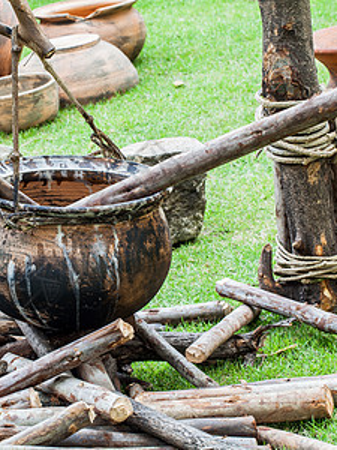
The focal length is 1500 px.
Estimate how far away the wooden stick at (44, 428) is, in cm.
552.3
